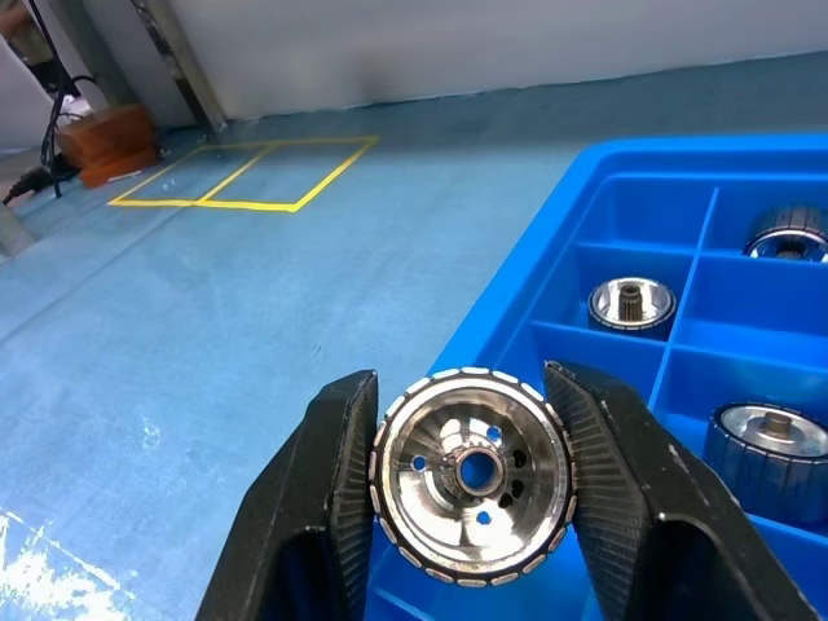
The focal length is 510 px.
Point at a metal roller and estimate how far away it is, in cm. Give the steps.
Position in the image: (453, 518)
Edges: (457, 369), (486, 585)
Apparent size = sqrt((486 - 457)**2 + (585 - 369)**2) = 218 px
Real size ~ 3.6 cm
Depth = focal length * real size / apparent size = 510 * 3.6 / 218 = 8.4 cm
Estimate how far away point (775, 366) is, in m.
0.158
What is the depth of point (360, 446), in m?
0.083
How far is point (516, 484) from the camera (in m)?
0.090
